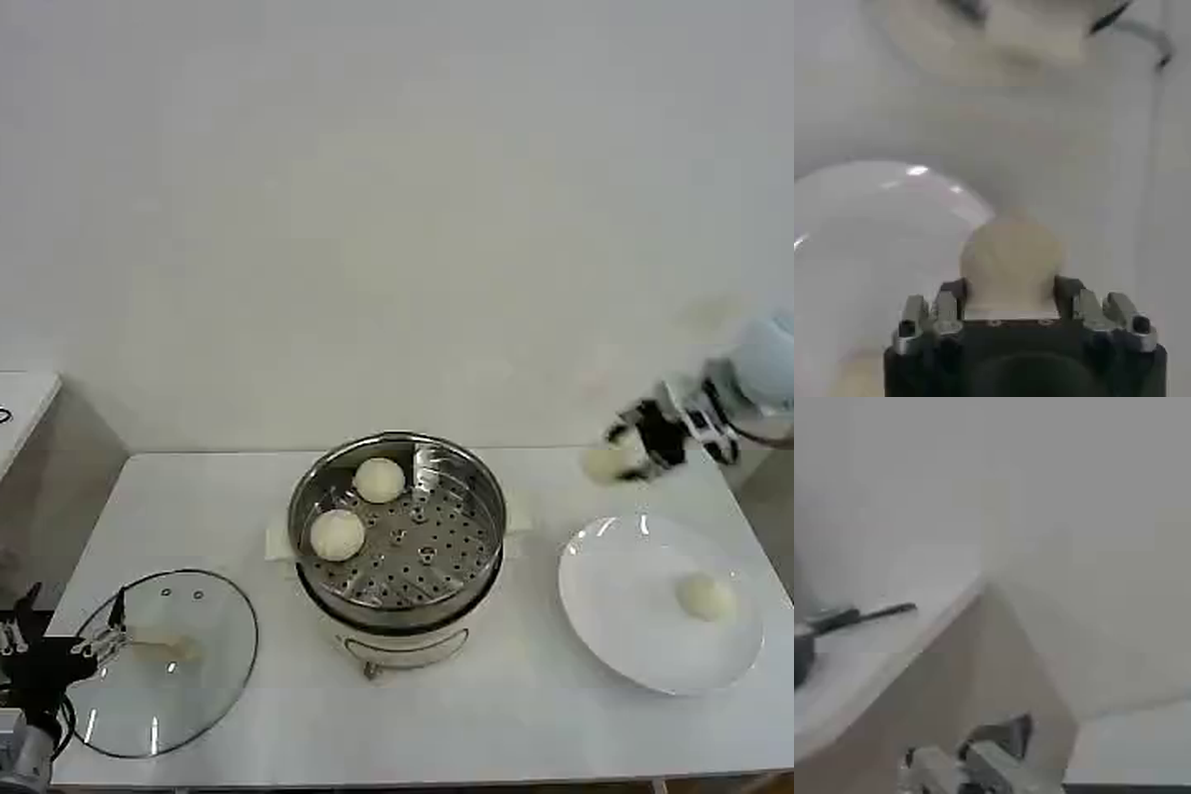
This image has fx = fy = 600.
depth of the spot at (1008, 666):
721mm
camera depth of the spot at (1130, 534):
628mm
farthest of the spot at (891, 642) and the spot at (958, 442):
the spot at (958, 442)
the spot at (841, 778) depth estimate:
843mm
